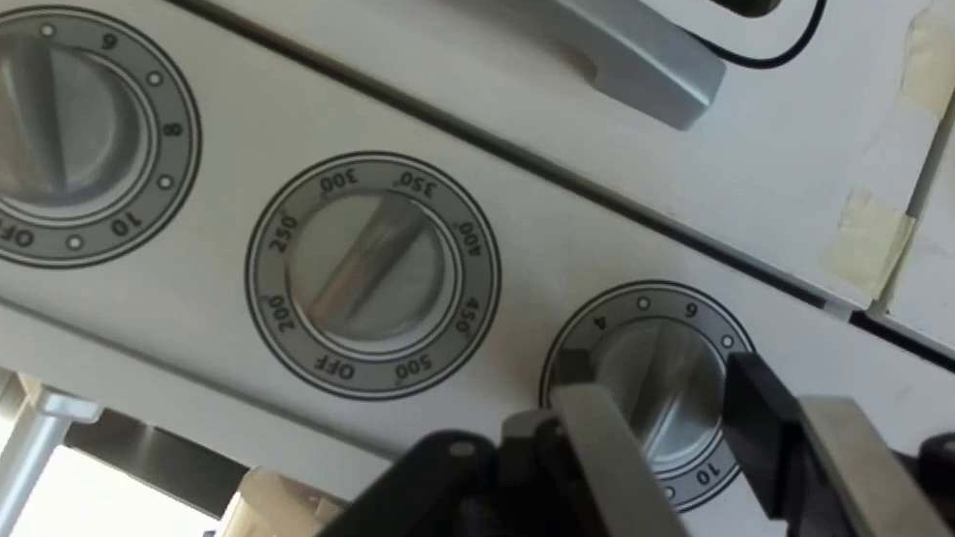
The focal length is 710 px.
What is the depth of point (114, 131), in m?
0.15
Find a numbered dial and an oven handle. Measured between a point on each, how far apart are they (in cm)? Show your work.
Numbered dial: pixel (372, 260), depth ≈ 15.0 cm
Oven handle: pixel (660, 71), depth ≈ 15.2 cm
Gap in the image plane ≈ 7.3 cm
Depth gap = 15.2 - 15.0 = 0.2 cm
Distance = √(gap in the image plane² + depth gap²) = √(7.3² + 0.2²) = 7.3 cm
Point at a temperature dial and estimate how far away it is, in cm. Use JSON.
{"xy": [651, 335], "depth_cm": 17.0}
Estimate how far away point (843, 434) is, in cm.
12.5
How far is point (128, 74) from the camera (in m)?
0.15
